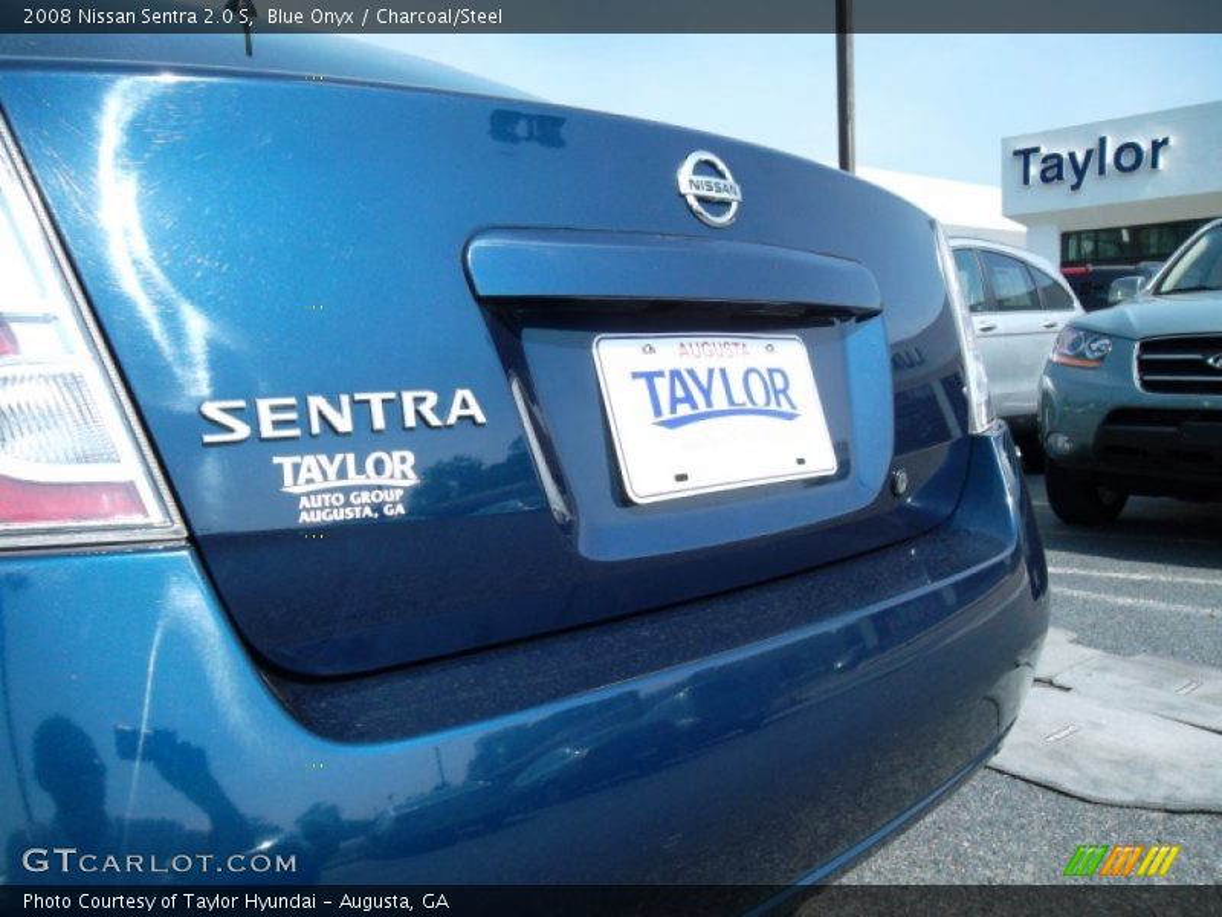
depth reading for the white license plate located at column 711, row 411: 1.55m
